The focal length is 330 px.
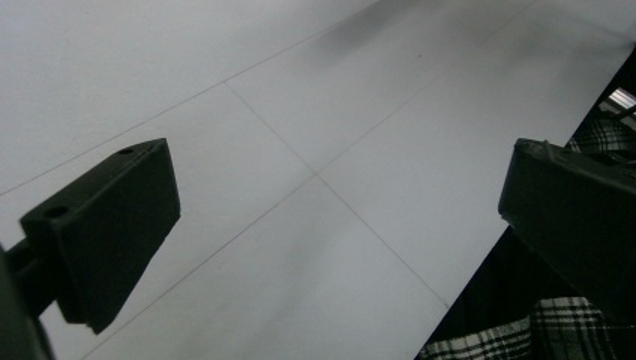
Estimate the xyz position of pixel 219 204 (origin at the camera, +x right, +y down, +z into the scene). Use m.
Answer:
(-0.054, 0.014, 0.182)

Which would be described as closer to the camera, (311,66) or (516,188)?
(516,188)

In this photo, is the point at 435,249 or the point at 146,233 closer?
the point at 146,233

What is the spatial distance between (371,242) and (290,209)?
51 mm

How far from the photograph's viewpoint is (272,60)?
0.788 feet

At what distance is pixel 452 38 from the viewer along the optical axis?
0.950 feet

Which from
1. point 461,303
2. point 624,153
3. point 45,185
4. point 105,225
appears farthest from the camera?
point 624,153

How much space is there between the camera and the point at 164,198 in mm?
83

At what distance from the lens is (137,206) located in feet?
0.237

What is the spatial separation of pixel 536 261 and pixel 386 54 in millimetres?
195

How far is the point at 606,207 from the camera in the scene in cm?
6.2

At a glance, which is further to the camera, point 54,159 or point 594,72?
point 594,72

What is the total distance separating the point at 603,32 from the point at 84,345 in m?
0.510

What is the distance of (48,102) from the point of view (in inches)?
7.55

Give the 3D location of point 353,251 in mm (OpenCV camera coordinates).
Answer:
(21, 41, 184)

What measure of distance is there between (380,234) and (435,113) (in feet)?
0.362

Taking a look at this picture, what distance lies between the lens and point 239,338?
153 millimetres

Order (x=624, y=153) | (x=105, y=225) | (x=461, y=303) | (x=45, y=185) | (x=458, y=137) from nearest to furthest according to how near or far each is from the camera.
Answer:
(x=105, y=225) < (x=45, y=185) < (x=461, y=303) < (x=458, y=137) < (x=624, y=153)

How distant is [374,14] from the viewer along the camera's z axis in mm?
285

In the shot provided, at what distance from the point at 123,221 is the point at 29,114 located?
0.584 feet

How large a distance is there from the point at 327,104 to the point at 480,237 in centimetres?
13.3

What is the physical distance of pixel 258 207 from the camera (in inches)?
7.30

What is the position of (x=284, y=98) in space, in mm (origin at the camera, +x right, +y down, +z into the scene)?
(-22, -56, 225)
